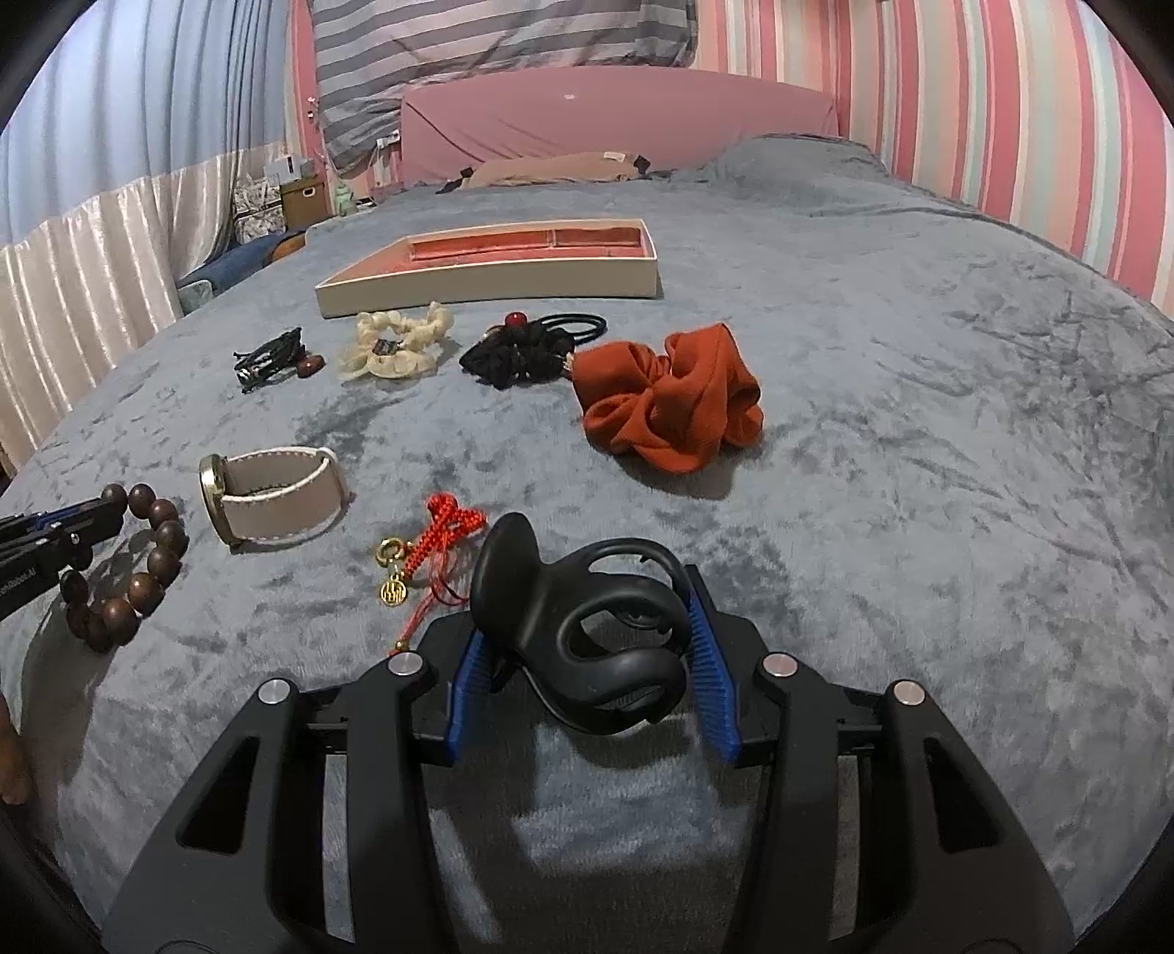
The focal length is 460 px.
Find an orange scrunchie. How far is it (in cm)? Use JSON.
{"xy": [670, 409], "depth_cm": 17.0}
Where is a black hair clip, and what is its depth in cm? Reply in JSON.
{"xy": [283, 352], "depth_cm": 29.2}
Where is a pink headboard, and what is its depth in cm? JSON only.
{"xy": [679, 117], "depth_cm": 146.9}
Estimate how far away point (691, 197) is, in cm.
100.4
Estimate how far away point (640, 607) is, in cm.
9.1
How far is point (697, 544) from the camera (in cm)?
16.3
